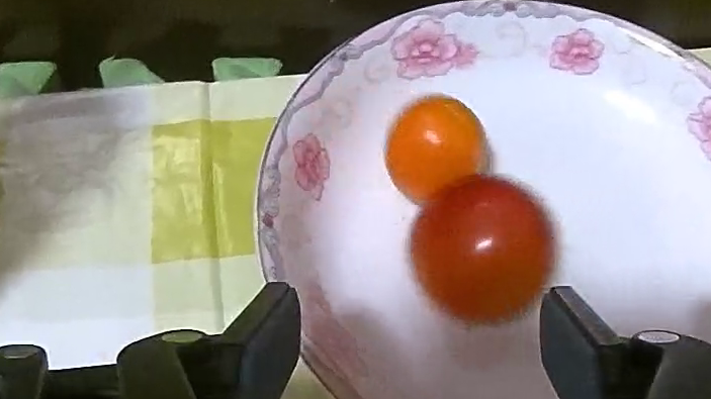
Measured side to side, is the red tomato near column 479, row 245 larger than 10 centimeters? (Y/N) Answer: N.
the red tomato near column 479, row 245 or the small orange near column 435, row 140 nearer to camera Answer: The red tomato.
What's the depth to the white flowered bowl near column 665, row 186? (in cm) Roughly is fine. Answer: Approx. 27 centimeters.
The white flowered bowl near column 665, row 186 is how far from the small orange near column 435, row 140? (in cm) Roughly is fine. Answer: Approx. 9 centimeters.
